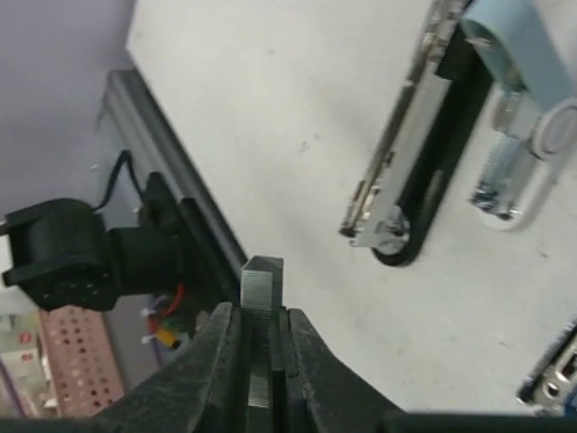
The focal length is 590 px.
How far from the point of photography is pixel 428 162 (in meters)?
0.298

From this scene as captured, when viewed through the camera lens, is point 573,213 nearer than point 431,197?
Yes

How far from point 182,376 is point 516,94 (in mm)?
200

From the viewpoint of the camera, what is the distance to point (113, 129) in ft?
2.379

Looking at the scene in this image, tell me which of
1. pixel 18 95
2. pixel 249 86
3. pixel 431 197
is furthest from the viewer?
pixel 18 95

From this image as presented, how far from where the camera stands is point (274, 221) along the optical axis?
43.4 centimetres

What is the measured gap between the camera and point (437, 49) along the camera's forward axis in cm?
27.1

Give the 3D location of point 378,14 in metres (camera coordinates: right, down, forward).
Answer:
(0.051, -0.116, 0.344)

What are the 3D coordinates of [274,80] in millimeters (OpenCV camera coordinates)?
(-10, -98, 434)

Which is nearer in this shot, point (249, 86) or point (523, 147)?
point (523, 147)

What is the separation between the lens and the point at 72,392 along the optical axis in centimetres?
66.9

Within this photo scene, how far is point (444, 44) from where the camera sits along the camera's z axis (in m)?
0.268

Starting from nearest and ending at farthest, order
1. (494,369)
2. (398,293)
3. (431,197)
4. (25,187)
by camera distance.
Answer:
(494,369), (431,197), (398,293), (25,187)

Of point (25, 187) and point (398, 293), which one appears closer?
point (398, 293)

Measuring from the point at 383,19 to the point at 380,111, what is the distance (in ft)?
0.171

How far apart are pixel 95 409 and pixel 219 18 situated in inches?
17.88

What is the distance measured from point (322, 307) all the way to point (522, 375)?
0.147 metres

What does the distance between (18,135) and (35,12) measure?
158 mm

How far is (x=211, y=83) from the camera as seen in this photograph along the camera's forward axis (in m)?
0.515

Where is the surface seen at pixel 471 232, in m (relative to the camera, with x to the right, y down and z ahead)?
(0.089, 0.008, 0.290)

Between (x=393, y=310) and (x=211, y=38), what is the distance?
0.991 ft

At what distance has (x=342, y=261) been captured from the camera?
0.371 meters

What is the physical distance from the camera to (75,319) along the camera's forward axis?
28.93 inches
